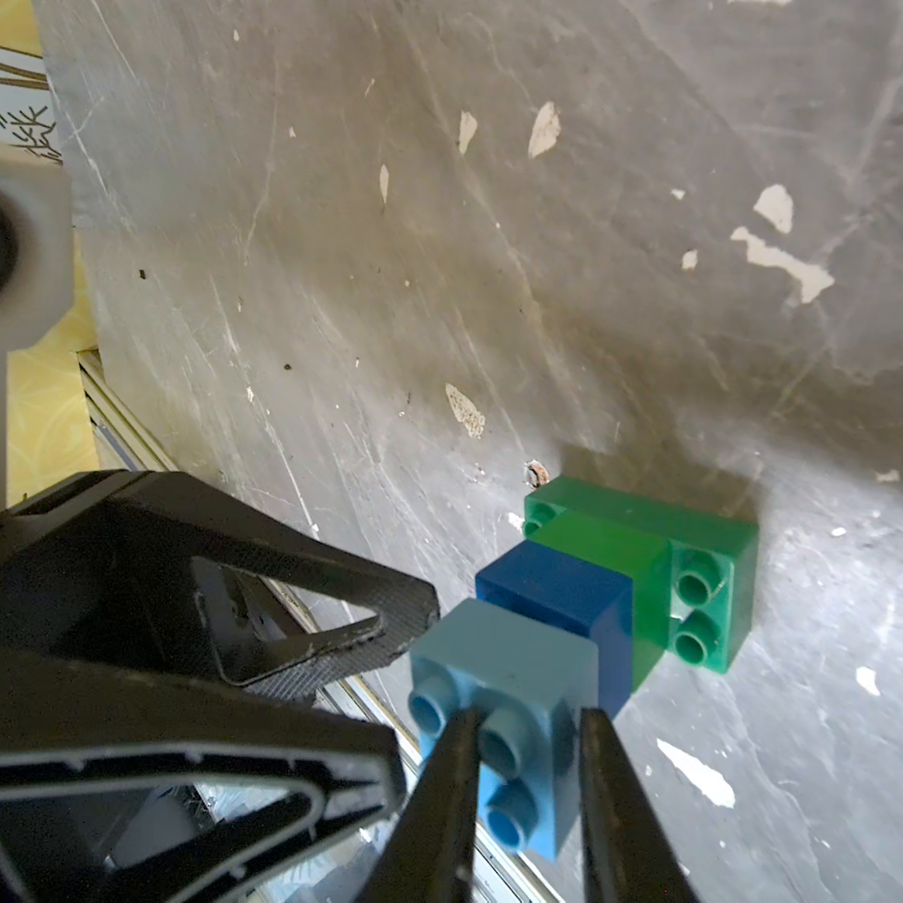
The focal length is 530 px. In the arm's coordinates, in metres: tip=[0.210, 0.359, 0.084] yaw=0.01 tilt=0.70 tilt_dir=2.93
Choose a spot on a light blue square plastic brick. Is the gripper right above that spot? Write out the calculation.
Light blue square plastic brick: at (498, 661)
Where the gripper would land: (521, 739)
Offset right in the picture ≈ -0.005 m
Offset up in the picture ≈ 0.014 m
Picture right, in the arm's axes = (cos(yaw), sin(yaw)) = (cos(0.01), sin(0.01)) = (1.000, 0.010)
Picture up, in the arm's axes = (-sin(yaw), cos(yaw)) = (-0.010, 1.000)
Move = offset right × picture right + offset up × picture up = -0.005 × (1.000, 0.010) + 0.014 × (-0.010, 1.000) = (-0.005, 0.014) m
Target = tip + move = (0.210, 0.359) + (-0.005, 0.014) = (0.205, 0.373) m
Length of the move = √((-0.005)² + 0.014²) = 0.015 m
Lined up (within 0.02 m)? 0.015 < 0.02, so yes
